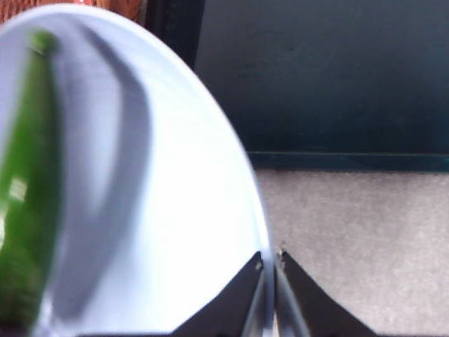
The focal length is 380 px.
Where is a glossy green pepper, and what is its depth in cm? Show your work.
Location: (28, 171)
Edge pixels: (26, 327), (31, 37)
Apparent size = √((31 − 26)² + (327 − 37)²) = 290 px
True size ≈ 12.9 cm
Distance = focal length × true size / apparent size = 380 × 12.9 / 290 = 16.9 cm
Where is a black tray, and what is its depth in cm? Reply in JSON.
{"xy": [328, 79], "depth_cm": 24.9}
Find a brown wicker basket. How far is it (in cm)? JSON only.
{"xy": [124, 2], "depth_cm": 29.4}
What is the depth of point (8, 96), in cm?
16.4
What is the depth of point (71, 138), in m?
0.175
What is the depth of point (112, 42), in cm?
14.2
